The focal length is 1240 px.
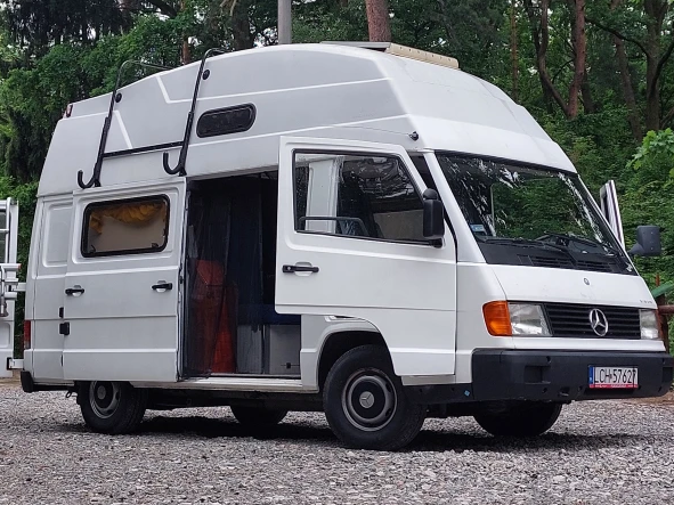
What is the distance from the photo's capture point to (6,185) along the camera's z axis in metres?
33.8

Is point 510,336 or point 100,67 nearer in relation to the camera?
point 510,336

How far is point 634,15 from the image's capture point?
34.6m

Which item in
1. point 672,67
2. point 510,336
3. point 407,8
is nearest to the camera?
point 510,336

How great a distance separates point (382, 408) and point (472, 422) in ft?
12.7

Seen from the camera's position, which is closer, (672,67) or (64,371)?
(64,371)

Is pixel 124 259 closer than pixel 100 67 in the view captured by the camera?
Yes

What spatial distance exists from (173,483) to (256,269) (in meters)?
3.73

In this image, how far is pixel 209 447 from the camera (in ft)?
30.8

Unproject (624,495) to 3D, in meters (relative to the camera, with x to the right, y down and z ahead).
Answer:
(1.55, 1.31, 6.71)

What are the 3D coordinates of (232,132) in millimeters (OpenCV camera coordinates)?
(-876, -1000, 10297)

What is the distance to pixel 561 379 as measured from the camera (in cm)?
854

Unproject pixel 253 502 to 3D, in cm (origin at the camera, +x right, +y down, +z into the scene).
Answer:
(-43, 130, 645)

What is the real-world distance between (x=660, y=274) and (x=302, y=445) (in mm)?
14333

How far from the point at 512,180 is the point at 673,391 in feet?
25.8

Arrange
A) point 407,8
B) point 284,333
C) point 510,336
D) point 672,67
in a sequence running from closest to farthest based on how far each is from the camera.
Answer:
point 510,336, point 284,333, point 407,8, point 672,67

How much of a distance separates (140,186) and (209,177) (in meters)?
0.82

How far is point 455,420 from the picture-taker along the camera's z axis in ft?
42.4

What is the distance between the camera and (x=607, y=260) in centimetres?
940

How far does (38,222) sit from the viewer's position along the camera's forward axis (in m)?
12.1

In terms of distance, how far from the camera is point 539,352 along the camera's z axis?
8.49 meters

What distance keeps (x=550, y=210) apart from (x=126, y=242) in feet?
12.7

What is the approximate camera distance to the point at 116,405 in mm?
11200
